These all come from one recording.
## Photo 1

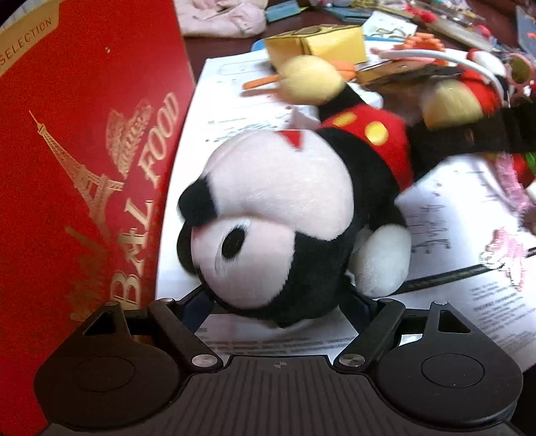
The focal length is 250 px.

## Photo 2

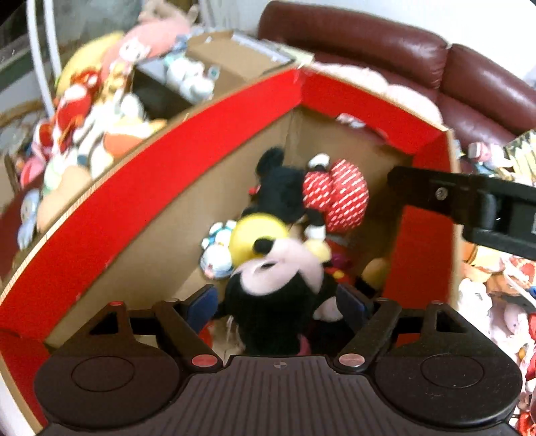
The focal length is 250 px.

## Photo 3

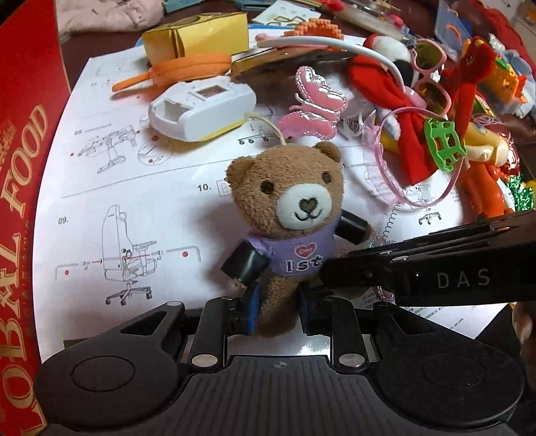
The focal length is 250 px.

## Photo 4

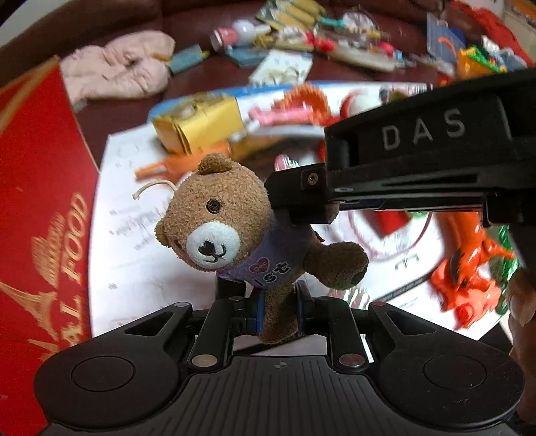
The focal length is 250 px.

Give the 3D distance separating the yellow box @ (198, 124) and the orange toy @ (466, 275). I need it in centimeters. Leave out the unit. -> 38
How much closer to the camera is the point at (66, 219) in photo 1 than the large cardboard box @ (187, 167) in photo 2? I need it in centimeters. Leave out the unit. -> 15
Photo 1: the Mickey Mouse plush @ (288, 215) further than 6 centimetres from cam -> yes
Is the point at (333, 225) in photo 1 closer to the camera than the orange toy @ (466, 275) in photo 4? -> yes
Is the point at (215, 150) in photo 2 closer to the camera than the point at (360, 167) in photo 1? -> no
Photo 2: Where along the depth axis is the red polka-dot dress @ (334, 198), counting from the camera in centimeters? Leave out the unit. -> 37
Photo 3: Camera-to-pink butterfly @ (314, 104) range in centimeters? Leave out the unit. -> 19
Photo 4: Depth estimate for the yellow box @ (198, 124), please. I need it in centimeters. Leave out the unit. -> 30
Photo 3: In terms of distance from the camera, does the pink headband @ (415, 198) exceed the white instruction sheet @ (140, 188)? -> yes
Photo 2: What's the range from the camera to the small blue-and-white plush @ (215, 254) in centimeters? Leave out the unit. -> 34
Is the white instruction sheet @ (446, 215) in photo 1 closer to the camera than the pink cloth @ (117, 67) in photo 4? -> yes
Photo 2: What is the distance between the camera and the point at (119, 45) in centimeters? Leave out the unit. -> 63
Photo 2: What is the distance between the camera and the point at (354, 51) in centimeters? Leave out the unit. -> 88
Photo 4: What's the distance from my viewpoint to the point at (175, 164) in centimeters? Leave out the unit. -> 29
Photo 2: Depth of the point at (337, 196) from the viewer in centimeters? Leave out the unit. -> 37
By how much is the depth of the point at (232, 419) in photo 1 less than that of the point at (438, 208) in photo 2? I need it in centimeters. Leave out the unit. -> 6
